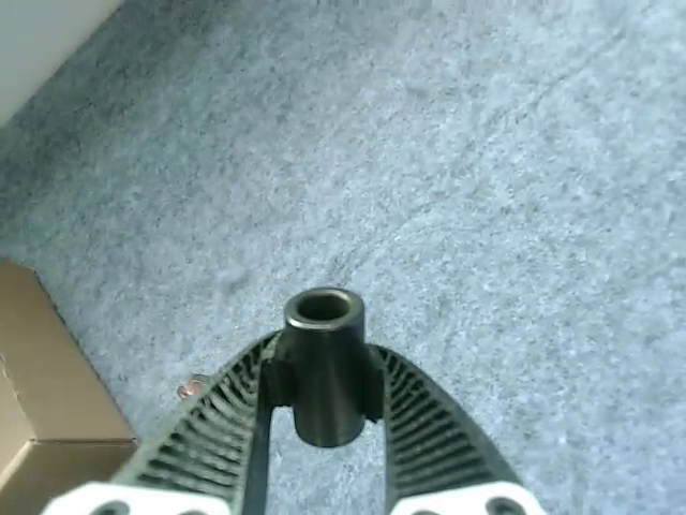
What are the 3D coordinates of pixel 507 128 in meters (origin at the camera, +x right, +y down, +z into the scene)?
(0.066, -0.056, 0.210)

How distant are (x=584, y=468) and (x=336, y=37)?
0.236m

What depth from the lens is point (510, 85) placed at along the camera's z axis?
21.6 centimetres

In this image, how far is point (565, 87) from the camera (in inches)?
8.11

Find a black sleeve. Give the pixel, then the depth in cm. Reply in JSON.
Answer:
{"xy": [324, 355], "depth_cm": 10.6}

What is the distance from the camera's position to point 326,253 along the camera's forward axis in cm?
22.3

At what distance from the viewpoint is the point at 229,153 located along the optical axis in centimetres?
26.9

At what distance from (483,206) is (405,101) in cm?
7.0

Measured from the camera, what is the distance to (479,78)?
0.223m

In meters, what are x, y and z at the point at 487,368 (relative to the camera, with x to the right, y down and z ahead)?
(0.049, 0.041, 0.180)

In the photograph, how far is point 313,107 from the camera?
25.6cm

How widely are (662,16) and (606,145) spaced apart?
0.064 meters

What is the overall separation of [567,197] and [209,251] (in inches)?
6.73

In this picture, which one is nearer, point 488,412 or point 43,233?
point 488,412

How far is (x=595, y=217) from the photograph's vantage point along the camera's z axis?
183mm

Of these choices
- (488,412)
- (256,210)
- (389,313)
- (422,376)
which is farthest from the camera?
(256,210)

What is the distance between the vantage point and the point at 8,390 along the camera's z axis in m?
0.199

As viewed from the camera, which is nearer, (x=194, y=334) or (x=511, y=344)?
(x=511, y=344)
